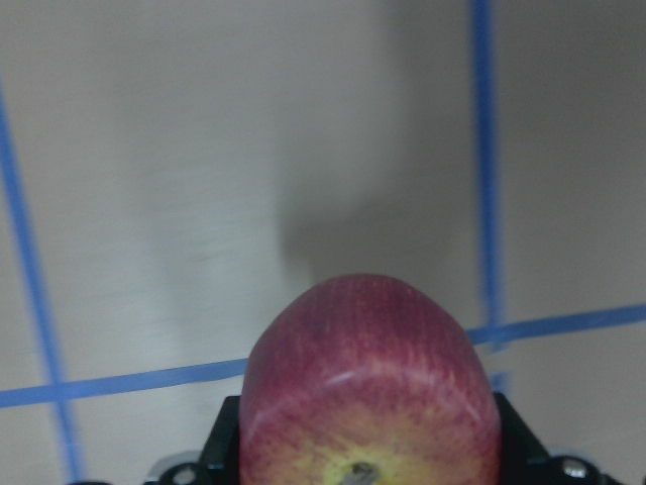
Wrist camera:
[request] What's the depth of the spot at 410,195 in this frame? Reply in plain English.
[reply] The distance between the lens and the spot at 410,195 is 23.5 cm.
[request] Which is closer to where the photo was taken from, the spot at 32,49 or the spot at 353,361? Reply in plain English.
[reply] Out of the spot at 32,49 and the spot at 353,361, closest to the camera is the spot at 353,361.
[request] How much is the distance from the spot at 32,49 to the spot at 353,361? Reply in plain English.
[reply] The real-world distance between the spot at 32,49 and the spot at 353,361 is approximately 21.9 cm.
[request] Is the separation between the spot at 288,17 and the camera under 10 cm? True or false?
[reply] false
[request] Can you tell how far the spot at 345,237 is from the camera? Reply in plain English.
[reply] From the lens, the spot at 345,237 is about 23.9 cm away.
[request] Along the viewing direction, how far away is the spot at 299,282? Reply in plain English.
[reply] Along the camera's viewing axis, the spot at 299,282 is 24.4 cm out.
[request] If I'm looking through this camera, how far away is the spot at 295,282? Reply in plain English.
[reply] The camera depth at the spot at 295,282 is 24.4 cm.
